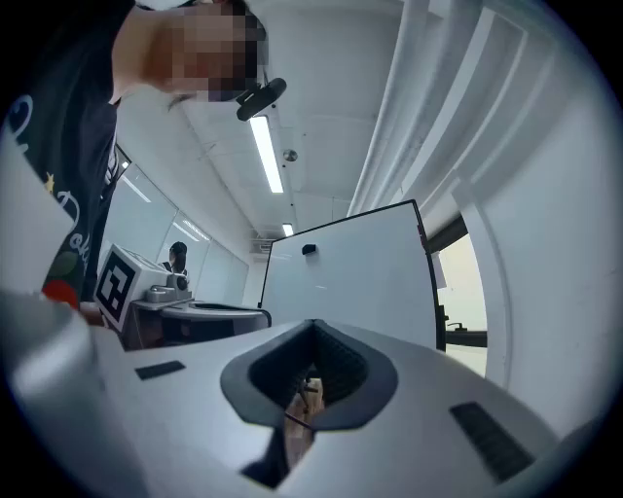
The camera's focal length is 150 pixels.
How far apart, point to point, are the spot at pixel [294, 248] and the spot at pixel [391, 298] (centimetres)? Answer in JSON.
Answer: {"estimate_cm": 78.7}
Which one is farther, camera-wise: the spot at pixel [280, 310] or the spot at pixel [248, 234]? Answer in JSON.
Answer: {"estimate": "spot at pixel [248, 234]"}
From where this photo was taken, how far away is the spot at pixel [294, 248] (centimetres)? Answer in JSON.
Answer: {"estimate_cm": 116.9}
